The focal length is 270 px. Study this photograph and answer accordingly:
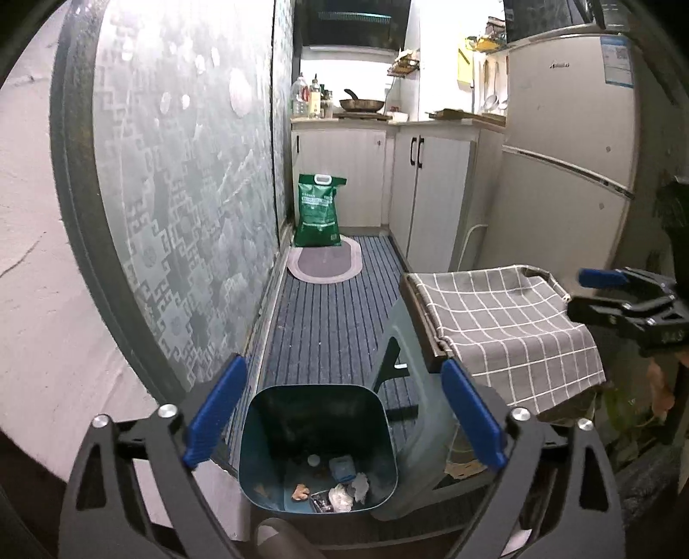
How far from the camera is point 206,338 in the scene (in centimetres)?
44.5

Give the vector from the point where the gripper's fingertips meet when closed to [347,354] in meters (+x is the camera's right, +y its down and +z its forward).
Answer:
(0.019, 0.196, 0.724)

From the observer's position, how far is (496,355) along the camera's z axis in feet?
0.82

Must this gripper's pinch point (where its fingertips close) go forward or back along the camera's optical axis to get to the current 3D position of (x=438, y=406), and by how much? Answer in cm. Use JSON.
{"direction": "forward", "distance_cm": 13.2}

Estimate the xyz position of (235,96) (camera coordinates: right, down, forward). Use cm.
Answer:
(-26.2, -46.4, 48.9)

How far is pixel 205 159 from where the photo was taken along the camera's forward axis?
0.41 metres

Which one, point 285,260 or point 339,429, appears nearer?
point 339,429

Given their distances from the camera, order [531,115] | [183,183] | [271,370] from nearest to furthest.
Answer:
1. [183,183]
2. [531,115]
3. [271,370]

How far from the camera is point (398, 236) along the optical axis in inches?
55.55

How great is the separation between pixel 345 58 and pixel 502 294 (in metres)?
1.95

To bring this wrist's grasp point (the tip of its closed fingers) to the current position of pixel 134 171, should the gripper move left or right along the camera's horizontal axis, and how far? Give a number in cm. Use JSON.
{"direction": "left", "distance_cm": 24.5}

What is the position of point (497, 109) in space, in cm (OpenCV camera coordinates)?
(84.0, -95.1, 101.1)

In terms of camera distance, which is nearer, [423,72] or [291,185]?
[423,72]

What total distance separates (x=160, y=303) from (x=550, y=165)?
2.376ft

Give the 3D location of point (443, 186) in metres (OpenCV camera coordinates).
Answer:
(0.338, -0.327, 0.791)

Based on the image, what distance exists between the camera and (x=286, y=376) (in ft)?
2.52

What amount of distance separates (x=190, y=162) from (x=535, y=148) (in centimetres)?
68.3

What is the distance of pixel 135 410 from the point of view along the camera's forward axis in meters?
0.17

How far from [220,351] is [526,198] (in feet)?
2.48

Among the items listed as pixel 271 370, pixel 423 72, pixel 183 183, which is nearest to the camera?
pixel 183 183

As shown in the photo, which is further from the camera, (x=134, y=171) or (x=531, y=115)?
(x=531, y=115)

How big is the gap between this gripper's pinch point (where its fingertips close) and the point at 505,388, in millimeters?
220

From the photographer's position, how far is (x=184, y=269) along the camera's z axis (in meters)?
0.37

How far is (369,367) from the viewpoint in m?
0.81

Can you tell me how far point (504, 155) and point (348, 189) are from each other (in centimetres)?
106.9

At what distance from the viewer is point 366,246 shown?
1.56 metres

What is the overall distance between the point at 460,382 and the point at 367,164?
1517 millimetres
